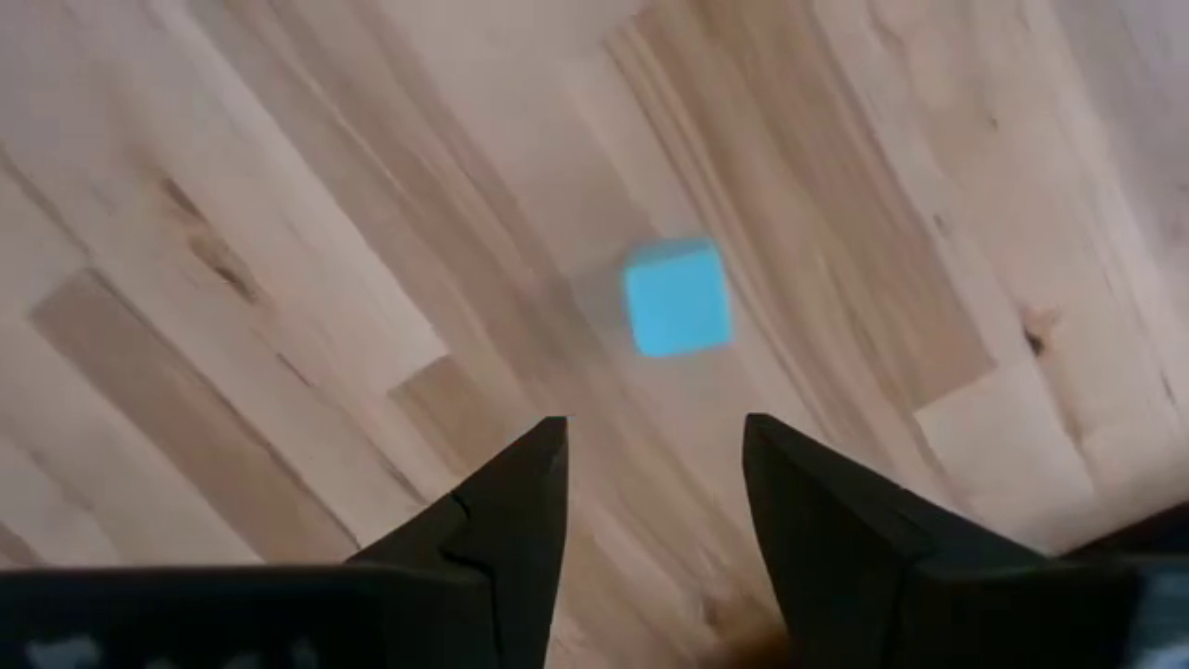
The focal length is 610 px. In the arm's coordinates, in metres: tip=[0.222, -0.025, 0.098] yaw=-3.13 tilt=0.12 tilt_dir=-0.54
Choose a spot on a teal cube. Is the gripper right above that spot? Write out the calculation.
Teal cube: pixel (673, 300)
Where the gripper would land: (667, 320)
Error right in the image ≈ 0.002 m
Error up in the image ≈ 0.006 m
Image right, in the arm's axes = (cos(yaw), sin(yaw)) = (cos(-3.13), sin(-3.13)) = (-1.000, -0.012)
Image up, in the arm's axes = (-sin(yaw), cos(yaw)) = (0.012, -1.000)
Move = error right × image right + error up × image up = 0.002 × (-1.000, -0.012) + 0.006 × (0.012, -1.000) = (-0.002, -0.006) m
Goal = tip + move = (0.222, -0.025) + (-0.002, -0.006) = (0.220, -0.031) m
Length of the move = √((-0.002)² + (-0.006)²) = 0.006 m
Lined up (within 0.02 m)? 0.006 < 0.02, so yes
